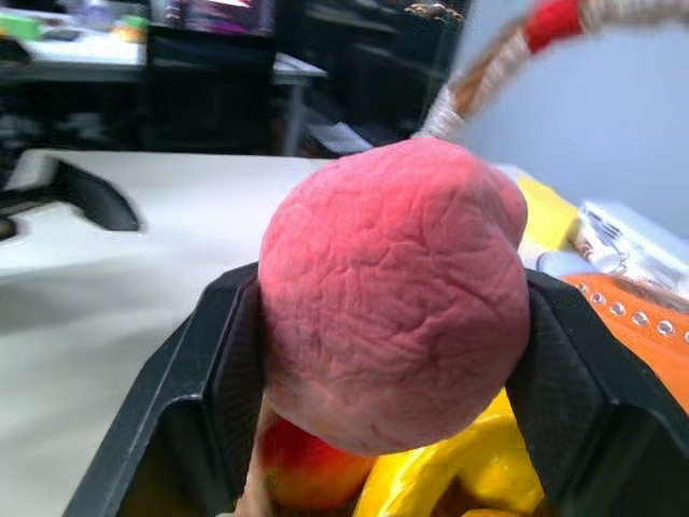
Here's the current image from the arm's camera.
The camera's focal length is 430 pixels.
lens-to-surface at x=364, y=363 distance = 7.0 cm.
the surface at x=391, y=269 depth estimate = 6.9 cm.
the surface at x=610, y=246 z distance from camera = 51.8 cm.
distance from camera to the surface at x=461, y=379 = 7.1 cm.
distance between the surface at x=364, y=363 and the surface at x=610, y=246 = 55.8 cm.
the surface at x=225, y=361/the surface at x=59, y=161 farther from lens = The surface at x=59, y=161.
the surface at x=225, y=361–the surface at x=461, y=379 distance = 3.9 cm.
